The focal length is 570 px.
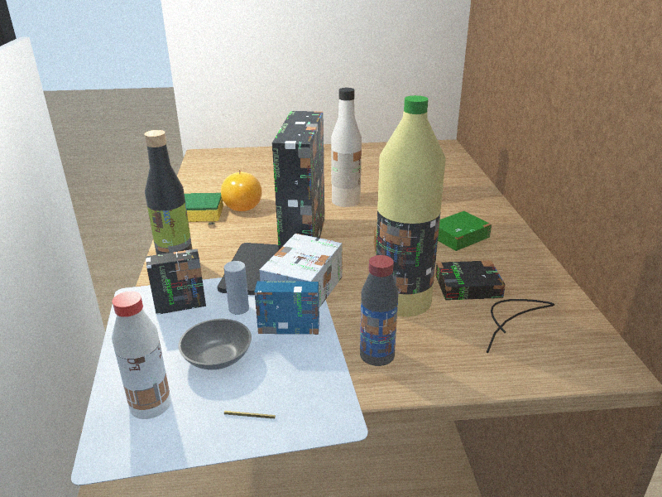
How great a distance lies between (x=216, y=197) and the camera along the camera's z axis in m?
1.137

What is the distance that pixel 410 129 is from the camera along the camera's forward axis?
0.727 metres

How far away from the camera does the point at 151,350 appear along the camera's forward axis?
24.97 inches

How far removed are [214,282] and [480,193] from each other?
61.1 centimetres

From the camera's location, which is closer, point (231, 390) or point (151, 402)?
point (151, 402)

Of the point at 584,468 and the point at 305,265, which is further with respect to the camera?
the point at 584,468

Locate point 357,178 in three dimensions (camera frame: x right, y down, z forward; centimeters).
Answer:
(5.4, -14.0, 114.7)

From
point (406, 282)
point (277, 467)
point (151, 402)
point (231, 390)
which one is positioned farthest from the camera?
point (277, 467)

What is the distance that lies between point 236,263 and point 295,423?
26.3cm

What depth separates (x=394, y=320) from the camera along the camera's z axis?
725mm

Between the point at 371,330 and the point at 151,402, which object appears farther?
the point at 371,330

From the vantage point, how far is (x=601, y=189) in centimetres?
83.2

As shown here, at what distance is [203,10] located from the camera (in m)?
1.309

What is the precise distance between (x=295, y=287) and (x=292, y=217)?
183 millimetres

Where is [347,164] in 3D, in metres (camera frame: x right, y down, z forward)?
(0.033, -0.165, 1.121)

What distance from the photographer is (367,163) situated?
1374mm

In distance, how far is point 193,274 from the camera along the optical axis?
835 mm

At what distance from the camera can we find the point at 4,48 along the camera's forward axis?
1.204 meters

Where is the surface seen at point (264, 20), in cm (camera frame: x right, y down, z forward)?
(-15.5, -53.2, 133.1)

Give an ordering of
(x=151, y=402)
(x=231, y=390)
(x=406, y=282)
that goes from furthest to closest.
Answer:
(x=406, y=282) > (x=231, y=390) > (x=151, y=402)

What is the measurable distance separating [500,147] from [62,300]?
1115mm

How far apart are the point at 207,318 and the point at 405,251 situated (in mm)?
307

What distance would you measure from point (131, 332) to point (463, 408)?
39.9 centimetres
